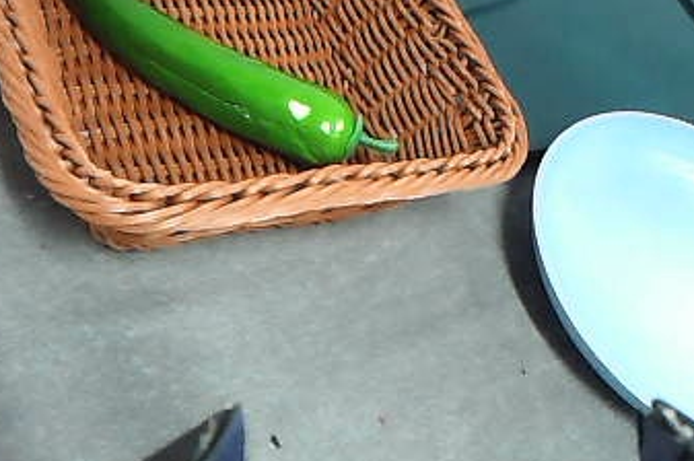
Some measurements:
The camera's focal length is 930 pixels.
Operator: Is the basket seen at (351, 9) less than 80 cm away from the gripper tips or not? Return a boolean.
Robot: True
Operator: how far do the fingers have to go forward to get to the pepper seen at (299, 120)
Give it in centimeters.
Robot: 24.7
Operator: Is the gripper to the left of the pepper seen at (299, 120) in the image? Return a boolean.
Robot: False
